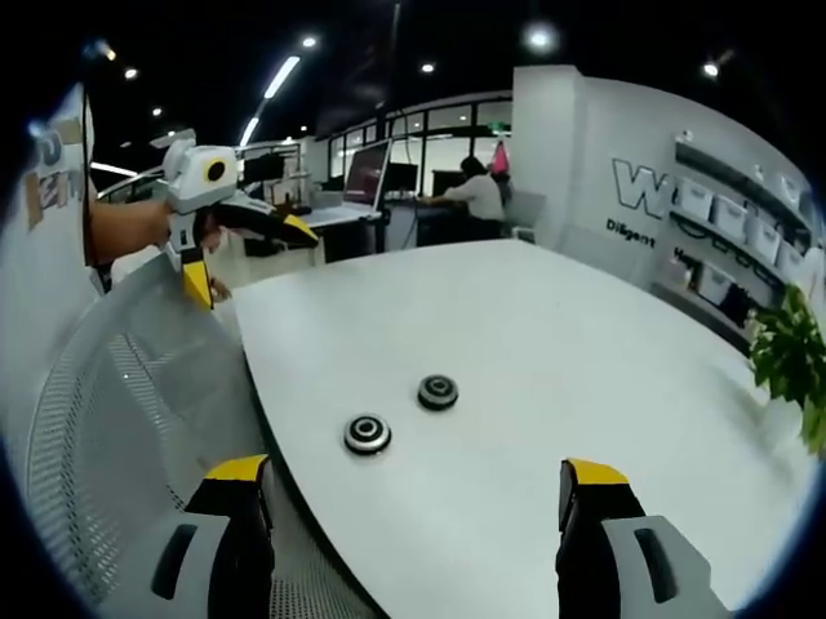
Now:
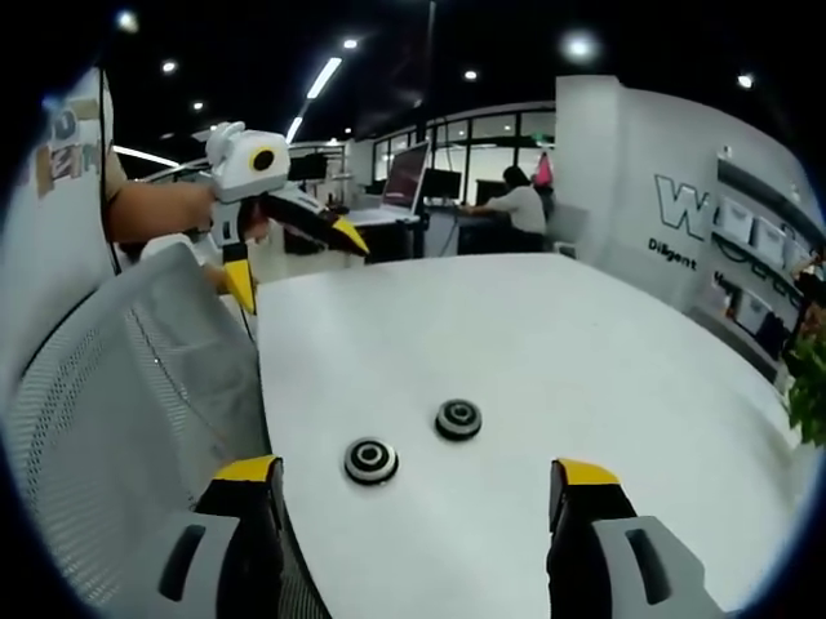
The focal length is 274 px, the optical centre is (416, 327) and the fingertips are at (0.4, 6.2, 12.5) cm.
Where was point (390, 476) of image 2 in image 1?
[385, 446]
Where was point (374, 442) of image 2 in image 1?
[370, 417]
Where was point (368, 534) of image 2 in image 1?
[374, 497]
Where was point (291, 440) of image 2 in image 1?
[289, 421]
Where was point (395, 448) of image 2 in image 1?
[387, 421]
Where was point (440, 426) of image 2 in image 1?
[422, 398]
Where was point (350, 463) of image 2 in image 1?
[349, 436]
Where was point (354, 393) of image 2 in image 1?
[340, 377]
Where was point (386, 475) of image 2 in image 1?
[381, 445]
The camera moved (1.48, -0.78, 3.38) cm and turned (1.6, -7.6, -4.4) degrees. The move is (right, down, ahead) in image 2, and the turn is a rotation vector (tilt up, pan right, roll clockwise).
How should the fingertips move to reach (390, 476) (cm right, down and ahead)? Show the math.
Match in image 1: (385, 446)
Lens distortion: too large to triangulate
Estimated depth ≈ 19.1 cm
Right of the camera ≈ -2.0 cm
Down from the camera ≈ 11.6 cm
Offset = (right, down, depth) - fingertips = (-2.0, 11.6, 19.1) - (0.4, 6.2, 12.5) = (-2.4, 5.4, 6.6) cm
Between the fingers? no
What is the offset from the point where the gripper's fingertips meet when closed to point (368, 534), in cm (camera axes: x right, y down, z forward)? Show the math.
Match in image 1: (374, 497)
Lens distortion: too large to triangulate
Estimated depth ≈ 15.4 cm
Right of the camera ≈ -3.4 cm
Down from the camera ≈ 14.9 cm
Offset = (right, down, depth) - fingertips = (-3.4, 14.9, 15.4) - (0.4, 6.2, 12.5) = (-3.8, 8.7, 2.9) cm
Between the fingers? no
